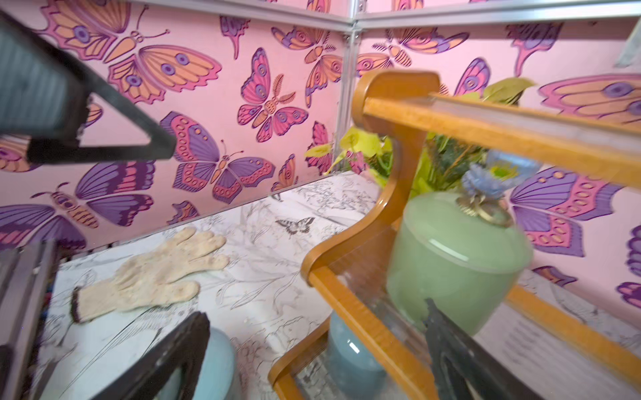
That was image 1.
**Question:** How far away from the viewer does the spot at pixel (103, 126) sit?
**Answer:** About 410 millimeters

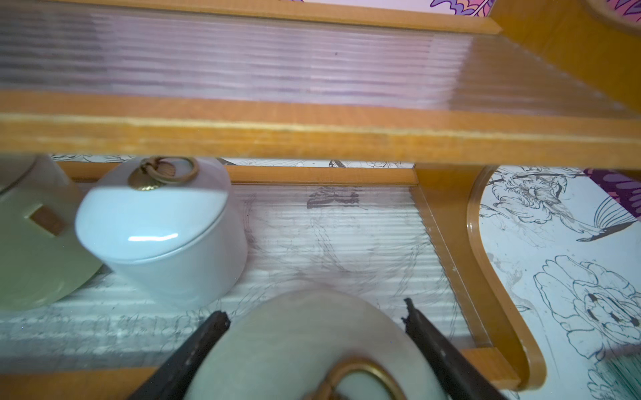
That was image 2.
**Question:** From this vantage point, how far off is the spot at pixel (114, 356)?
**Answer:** About 152 millimeters

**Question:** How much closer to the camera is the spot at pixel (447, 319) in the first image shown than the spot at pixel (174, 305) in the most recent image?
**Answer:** 76 millimeters

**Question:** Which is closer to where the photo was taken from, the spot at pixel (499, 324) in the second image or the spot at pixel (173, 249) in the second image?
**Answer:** The spot at pixel (173, 249) in the second image

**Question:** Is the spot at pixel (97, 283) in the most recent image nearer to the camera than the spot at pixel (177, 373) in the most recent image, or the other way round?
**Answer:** The spot at pixel (177, 373) in the most recent image

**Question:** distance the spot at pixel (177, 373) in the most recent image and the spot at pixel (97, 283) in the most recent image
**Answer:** About 181 millimeters

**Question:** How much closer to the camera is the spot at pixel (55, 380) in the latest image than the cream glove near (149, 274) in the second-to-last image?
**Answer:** 234 millimeters

